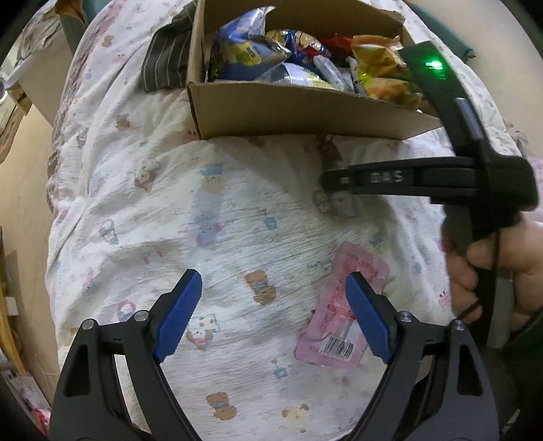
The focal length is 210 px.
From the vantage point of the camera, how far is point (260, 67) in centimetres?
12.6

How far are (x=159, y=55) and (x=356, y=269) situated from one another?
12.66 inches

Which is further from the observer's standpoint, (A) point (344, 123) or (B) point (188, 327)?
(A) point (344, 123)

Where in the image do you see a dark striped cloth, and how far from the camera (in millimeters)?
(166, 58), 170 millimeters

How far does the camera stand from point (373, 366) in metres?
0.134

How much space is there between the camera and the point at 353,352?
14.2 cm

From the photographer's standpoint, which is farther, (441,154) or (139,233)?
(441,154)

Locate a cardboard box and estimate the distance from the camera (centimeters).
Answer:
[288, 112], 15.3 centimeters

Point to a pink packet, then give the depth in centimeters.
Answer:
(342, 315), 15.5 centimeters

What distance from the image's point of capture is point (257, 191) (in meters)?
0.174

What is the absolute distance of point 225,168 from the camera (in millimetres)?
171

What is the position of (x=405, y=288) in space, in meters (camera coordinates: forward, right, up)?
(0.173, 0.135, -0.072)

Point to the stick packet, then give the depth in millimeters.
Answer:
(329, 153), 205 millimeters

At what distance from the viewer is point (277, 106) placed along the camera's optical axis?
0.462ft

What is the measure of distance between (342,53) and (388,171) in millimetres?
207

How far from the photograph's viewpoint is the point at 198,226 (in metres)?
0.153

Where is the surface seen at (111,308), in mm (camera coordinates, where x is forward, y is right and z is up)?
(125, -137, -77)

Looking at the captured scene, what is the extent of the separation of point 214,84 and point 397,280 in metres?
0.224

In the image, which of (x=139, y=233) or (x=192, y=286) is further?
(x=139, y=233)

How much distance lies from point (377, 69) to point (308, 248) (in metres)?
0.175

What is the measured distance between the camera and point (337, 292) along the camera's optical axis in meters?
0.161
